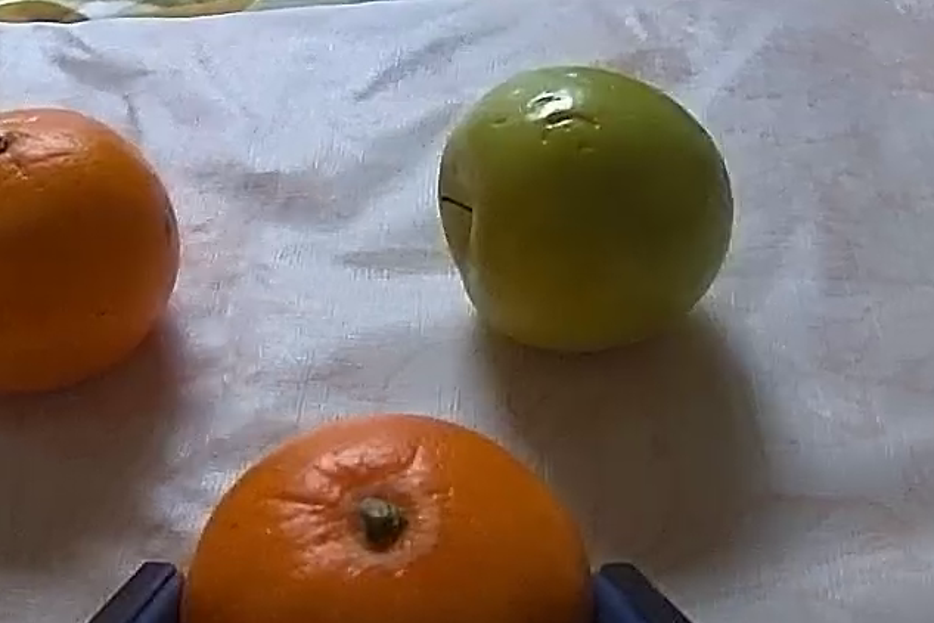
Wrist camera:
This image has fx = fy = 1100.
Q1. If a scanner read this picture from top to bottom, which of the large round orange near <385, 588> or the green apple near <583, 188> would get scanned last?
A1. The large round orange

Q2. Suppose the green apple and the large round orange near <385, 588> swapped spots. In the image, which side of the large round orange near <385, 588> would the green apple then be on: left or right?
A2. Left

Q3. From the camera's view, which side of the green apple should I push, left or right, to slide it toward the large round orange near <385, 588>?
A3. Right

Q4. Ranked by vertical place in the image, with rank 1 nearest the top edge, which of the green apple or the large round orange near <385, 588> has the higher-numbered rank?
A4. The large round orange

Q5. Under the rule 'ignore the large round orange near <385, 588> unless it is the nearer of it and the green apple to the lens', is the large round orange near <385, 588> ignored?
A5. No

